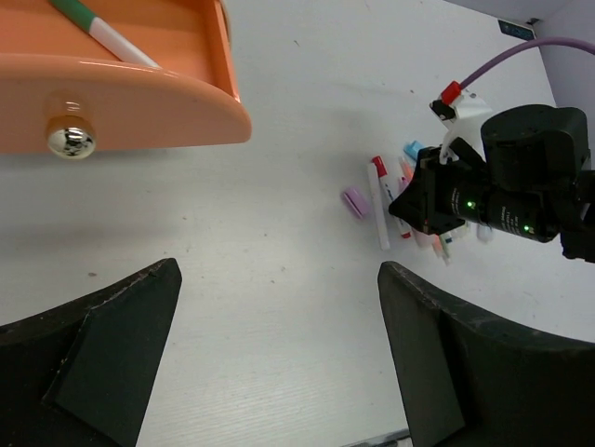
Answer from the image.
[request] how far away is the point at (114, 425) from the point at (96, 108)
Report lengths in inches. Roughly is fine.
[reply] 6
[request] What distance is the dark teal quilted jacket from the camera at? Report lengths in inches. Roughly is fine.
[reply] can't see any dark teal quilted jacket
[request] Tell me the distance from the viewpoint to the point at (448, 305). Report lengths in inches. Roughly is fine.
[reply] 4
